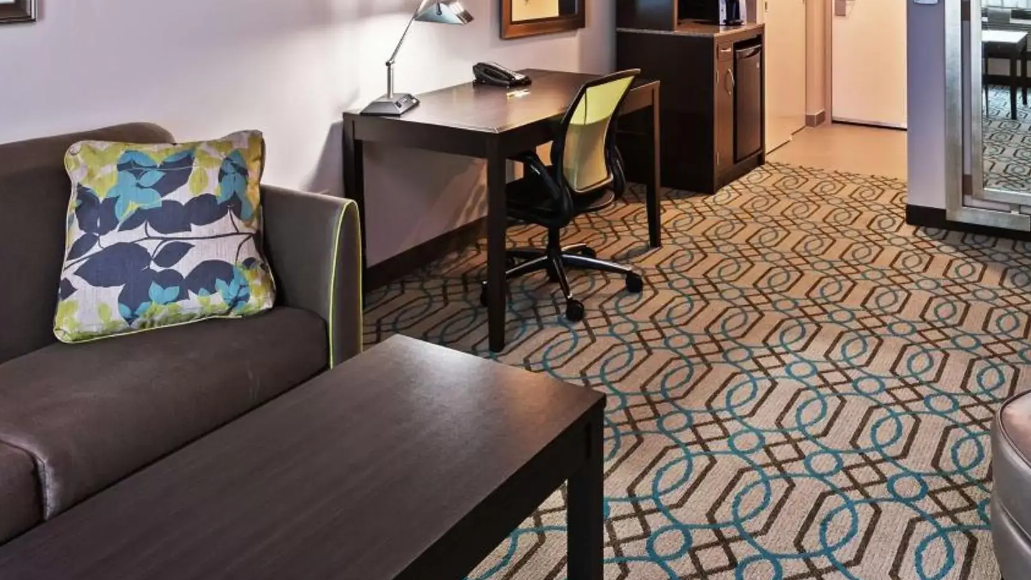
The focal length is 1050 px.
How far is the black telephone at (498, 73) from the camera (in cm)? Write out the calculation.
Opposite edges: (472, 70), (531, 81)
True size parallel to the image plane ≈ 25.6 cm
Size in pixels = √((531 - 472)² + (81 - 70)²) = 60 px
Distance from the camera = focal length · true size / size in pixels = 1050 · 25.6 / 60 = 448.0 cm
